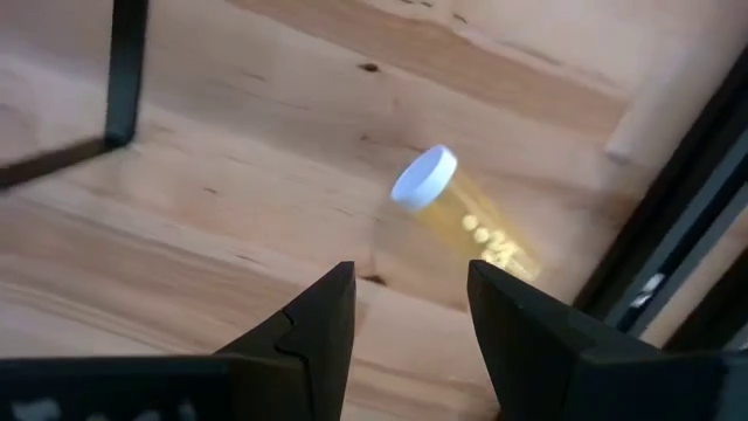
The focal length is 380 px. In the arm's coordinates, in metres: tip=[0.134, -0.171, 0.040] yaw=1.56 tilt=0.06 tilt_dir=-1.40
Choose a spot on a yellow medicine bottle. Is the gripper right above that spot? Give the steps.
Yellow medicine bottle: pixel (463, 218)
Spot straight below the gripper: (413, 209)
Offset right in the picture ≈ 0.021 m
Offset up in the picture ≈ -0.004 m
Picture right, in the arm's axes = (cos(yaw), sin(yaw)) = (cos(1.56), sin(1.56)) = (0.011, 1.000)
Picture up, in the arm's axes = (-sin(yaw), cos(yaw)) = (-1.000, 0.011)
Move = offset right * picture right + offset up * picture up = 0.021 * (0.011, 1.000) + (-0.004) * (-1.000, 0.011) = (0.004, 0.021) m
New position = tip + move = (0.134, -0.171) + (0.004, 0.021) = (0.138, -0.150) m
Distance to move = sqrt(0.004^2 + 0.021^2) = 0.021 m
Lined up (within 0.02 m)? 0.021 >= 0.02, so no
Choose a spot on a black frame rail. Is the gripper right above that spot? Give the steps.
Black frame rail: pixel (678, 199)
Spot straight below the gripper: (413, 209)
Offset right in the picture ≈ 0.099 m
Offset up in the picture ≈ 0.010 m
Picture right, in the arm's axes = (cos(yaw), sin(yaw)) = (cos(1.56), sin(1.56)) = (0.011, 1.000)
Picture up, in the arm's axes = (-sin(yaw), cos(yaw)) = (-1.000, 0.011)
Move = offset right * picture right + offset up * picture up = 0.099 * (0.011, 1.000) + 0.010 * (-1.000, 0.011) = (-0.009, 0.099) m
New position = tip + move = (0.134, -0.171) + (-0.009, 0.099) = (0.125, -0.072) m
Distance to move = sqrt((-0.009)^2 + 0.099^2) = 0.099 m
Lined up (within 0.02 m)? 0.099 >= 0.02, so no
